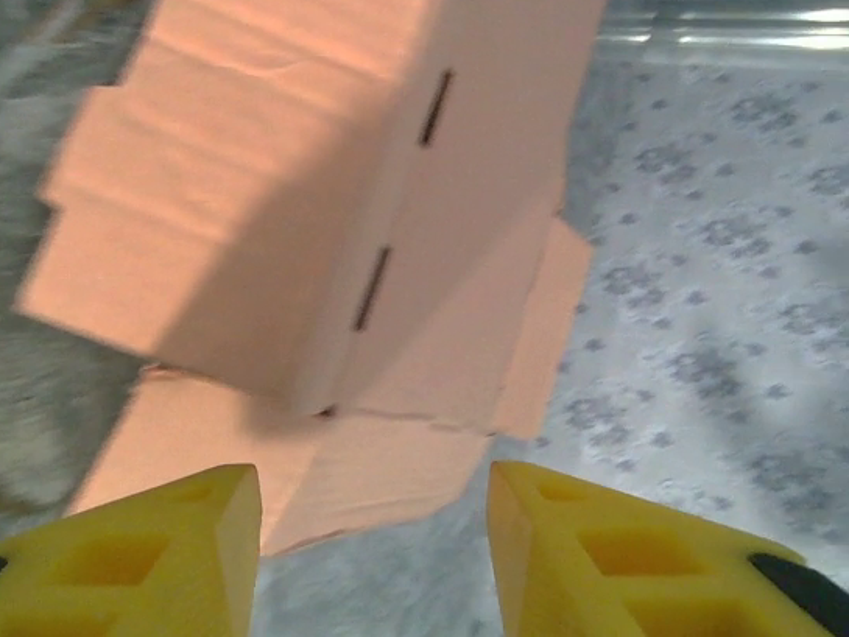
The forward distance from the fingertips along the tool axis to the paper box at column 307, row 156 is 2cm.
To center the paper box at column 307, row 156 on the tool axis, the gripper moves 1cm to the left and 5cm up.
